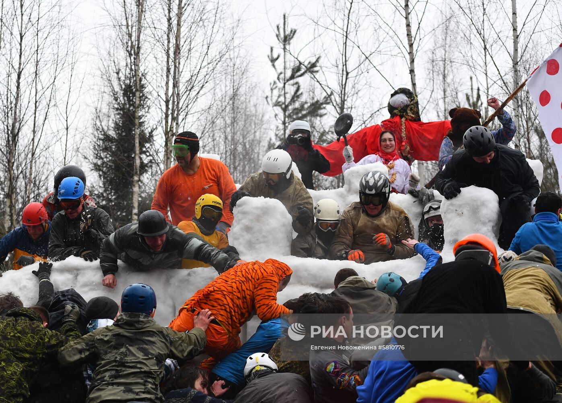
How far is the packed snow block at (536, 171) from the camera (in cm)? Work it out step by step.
Edge pixels: (527, 158), (541, 185)
True size ~ 39.7 cm
Size in pixels = sqrt((541 - 527)**2 + (185 - 158)**2) = 30 px
Focal length ~ 580 px
Depth = focal length * true size / size in pixels = 580 * 39.7 / 30 = 767.5 cm
